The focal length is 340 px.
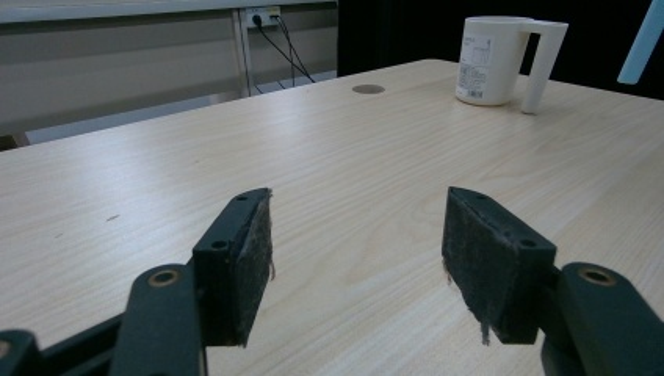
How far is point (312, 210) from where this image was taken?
242mm

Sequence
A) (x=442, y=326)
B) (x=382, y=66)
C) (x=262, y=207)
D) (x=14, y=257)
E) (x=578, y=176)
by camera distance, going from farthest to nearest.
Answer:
(x=382, y=66) → (x=578, y=176) → (x=14, y=257) → (x=442, y=326) → (x=262, y=207)

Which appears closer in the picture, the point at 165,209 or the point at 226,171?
the point at 165,209

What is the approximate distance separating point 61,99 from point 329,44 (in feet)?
3.717

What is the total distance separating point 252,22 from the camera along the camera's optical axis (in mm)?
1432

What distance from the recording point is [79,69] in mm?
1107

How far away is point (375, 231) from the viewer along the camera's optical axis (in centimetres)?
22.3

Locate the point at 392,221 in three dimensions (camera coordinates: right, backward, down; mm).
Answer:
(41, -231, 23)

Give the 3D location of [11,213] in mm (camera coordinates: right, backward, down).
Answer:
(-229, -241, 18)

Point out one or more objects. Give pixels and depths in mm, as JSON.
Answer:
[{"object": "mug", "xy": [490, 60], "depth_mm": 393}]

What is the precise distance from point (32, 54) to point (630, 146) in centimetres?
143.9

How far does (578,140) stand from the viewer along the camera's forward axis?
1.106 ft

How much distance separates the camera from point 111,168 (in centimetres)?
29.6

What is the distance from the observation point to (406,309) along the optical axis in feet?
0.561

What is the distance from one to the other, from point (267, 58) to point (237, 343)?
161.6cm

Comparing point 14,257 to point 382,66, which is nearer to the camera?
point 14,257

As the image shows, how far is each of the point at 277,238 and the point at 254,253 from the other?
13.4 cm

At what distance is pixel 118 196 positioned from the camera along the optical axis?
259 mm
